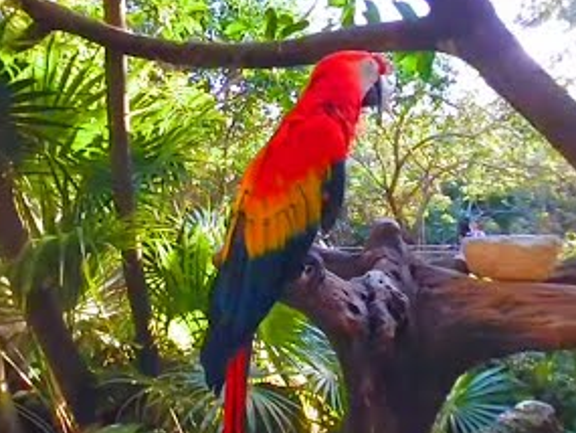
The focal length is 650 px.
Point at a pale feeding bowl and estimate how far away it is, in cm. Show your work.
Location: (512, 255)
Edges: (463, 255), (556, 255)
Apparent size = 556 - 463 = 93 px
Physical size ≈ 14.4 cm
Distance from the camera = focal length · physical size / apparent size = 650 · 14.4 / 93 = 100.6 cm
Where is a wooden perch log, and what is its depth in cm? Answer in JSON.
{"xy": [419, 371], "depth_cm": 100.4}
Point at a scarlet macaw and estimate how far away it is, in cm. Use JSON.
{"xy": [279, 245], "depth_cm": 100.9}
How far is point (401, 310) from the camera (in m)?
0.993
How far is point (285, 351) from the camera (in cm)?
108.9
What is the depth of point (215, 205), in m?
1.096
